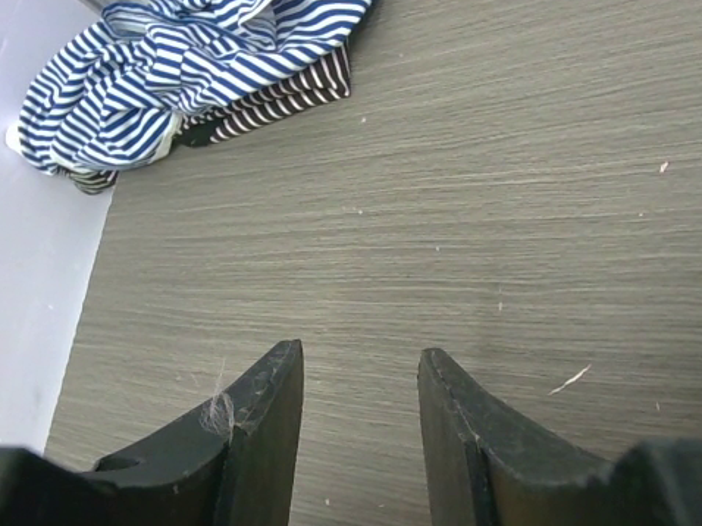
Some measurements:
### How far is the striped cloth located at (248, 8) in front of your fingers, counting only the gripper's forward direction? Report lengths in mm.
Roughly 322 mm.

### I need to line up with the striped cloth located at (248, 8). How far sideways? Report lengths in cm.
8.0 cm to the left, more or less.

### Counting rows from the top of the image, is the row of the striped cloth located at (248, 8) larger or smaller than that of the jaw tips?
The row number is smaller for the striped cloth located at (248, 8).

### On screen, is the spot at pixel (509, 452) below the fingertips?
Yes.

